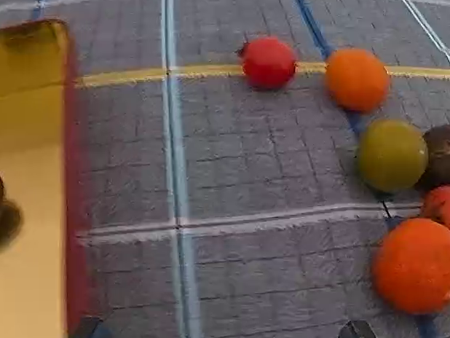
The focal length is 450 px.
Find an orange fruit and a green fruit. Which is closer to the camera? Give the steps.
Orange fruit: at (420, 264), depth ≈ 16.5 cm
Green fruit: at (392, 148), depth ≈ 20.0 cm
Depths: 16.5 < 20.0
Answer: orange fruit
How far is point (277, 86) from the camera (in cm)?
25.3
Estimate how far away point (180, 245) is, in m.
0.200
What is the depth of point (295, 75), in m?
0.269
